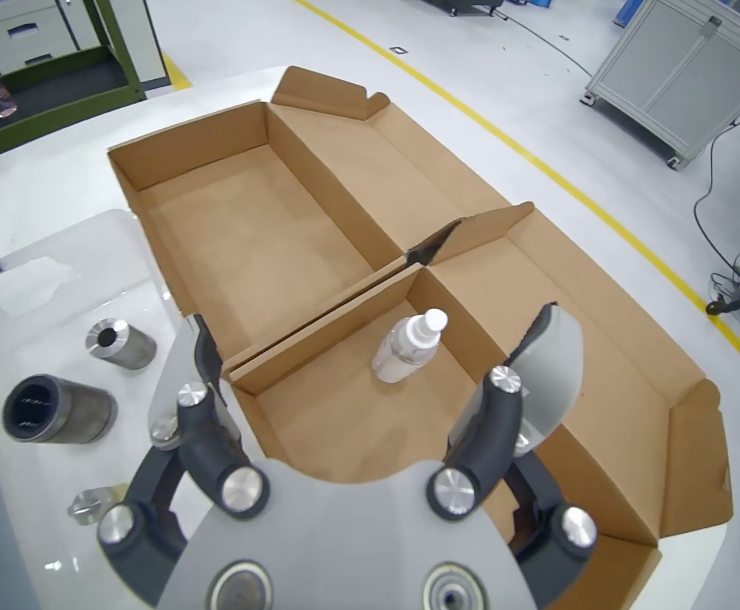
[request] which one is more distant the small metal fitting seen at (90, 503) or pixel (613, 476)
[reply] pixel (613, 476)
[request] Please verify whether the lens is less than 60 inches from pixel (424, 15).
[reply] no
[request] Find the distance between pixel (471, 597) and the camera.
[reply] 1.8 inches
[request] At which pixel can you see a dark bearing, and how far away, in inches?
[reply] (58, 408), 7.6 inches
